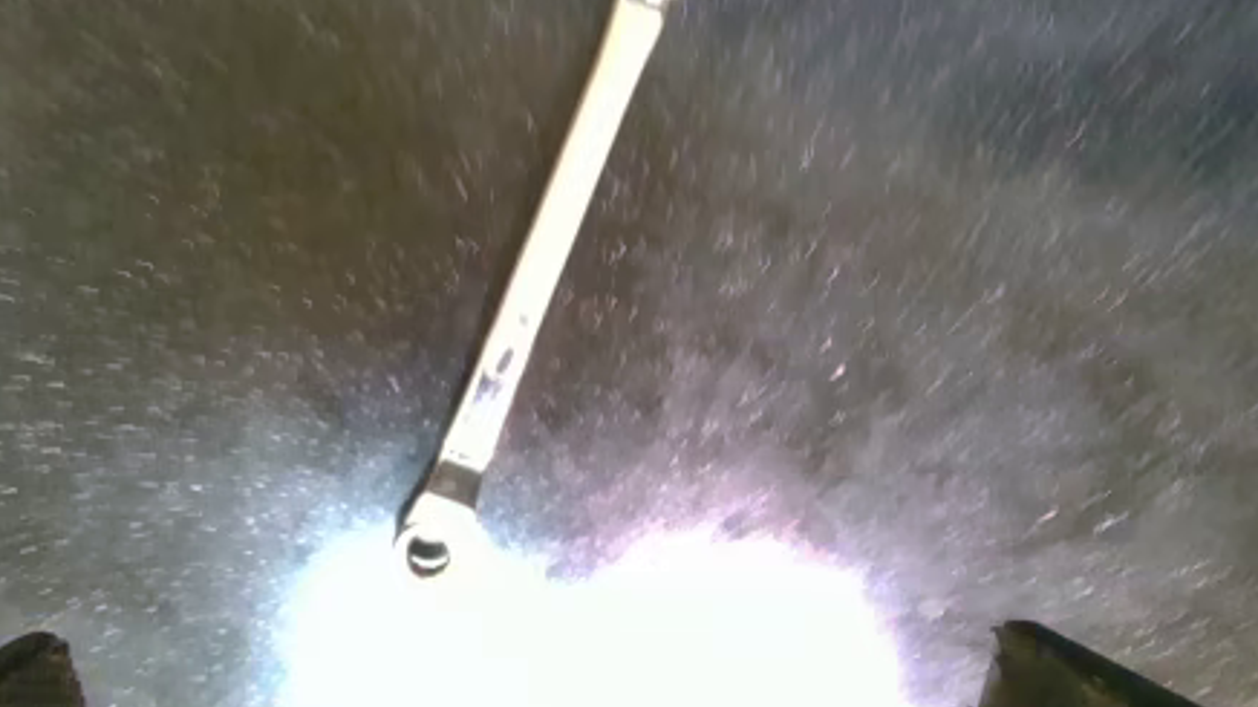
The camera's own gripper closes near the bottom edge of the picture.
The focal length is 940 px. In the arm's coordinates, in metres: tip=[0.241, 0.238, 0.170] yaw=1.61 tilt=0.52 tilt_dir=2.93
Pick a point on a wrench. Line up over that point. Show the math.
Wrench: at (543, 232)
Going straight down, the gripper lands at: (463, 495)
Offset right in the image ≈ 0.021 m
Offset up in the image ≈ 0.073 m
Image right, in the arm's axes = (cos(yaw), sin(yaw)) = (cos(1.61), sin(1.61)) = (-0.039, 0.999)
Image up, in the arm's axes = (-sin(yaw), cos(yaw)) = (-0.999, -0.039)
Move = offset right * image right + offset up * image up = 0.021 * (-0.039, 0.999) + 0.073 * (-0.999, -0.039) = (-0.074, 0.018) m
Target = tip + move = (0.241, 0.238) + (-0.074, 0.018) = (0.167, 0.256) m
Length of the move = sqrt((-0.074)^2 + 0.018^2) = 0.076 m
Lined up to begin with (within 0.02 m)? 0.076 >= 0.02, so no
